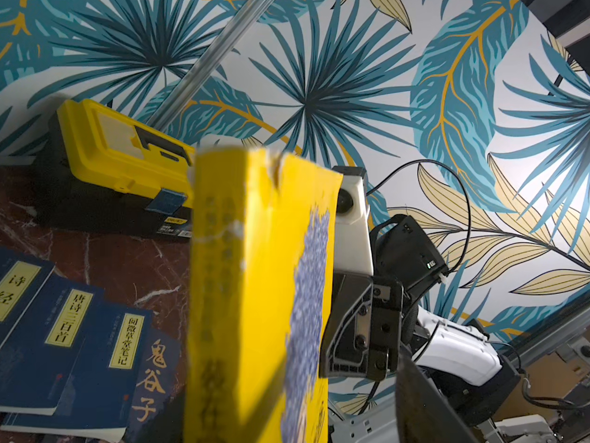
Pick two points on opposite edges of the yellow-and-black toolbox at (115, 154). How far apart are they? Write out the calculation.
Actual size ≈ 22.2 cm
Edges: (108, 232), (120, 113)
Size in pixels = √((120 − 108)² + (232 − 113)²) = 120 px
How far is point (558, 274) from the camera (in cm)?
72.7
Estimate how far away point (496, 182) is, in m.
0.729
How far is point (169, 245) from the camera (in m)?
0.779
